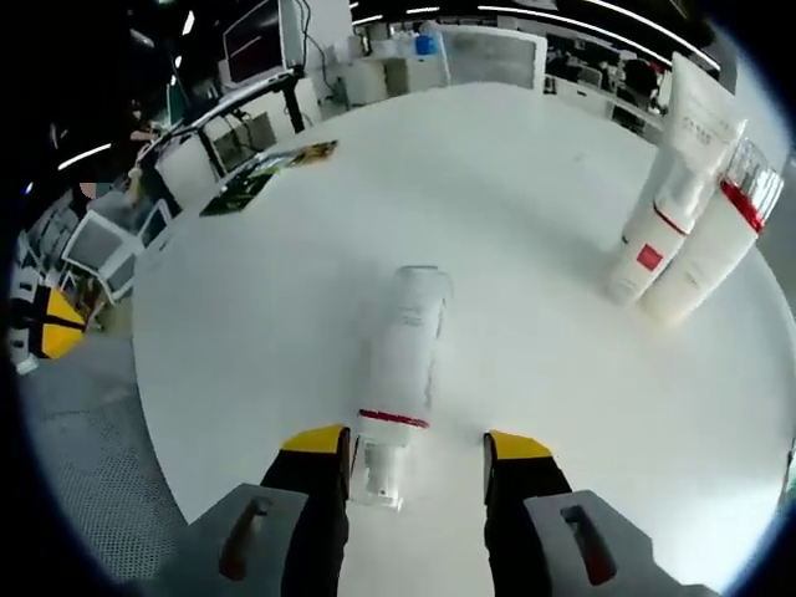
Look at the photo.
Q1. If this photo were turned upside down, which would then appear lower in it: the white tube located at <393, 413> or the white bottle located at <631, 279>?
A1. the white bottle

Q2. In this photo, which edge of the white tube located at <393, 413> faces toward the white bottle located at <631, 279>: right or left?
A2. right

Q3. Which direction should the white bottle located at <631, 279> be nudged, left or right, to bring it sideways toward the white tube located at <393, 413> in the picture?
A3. left

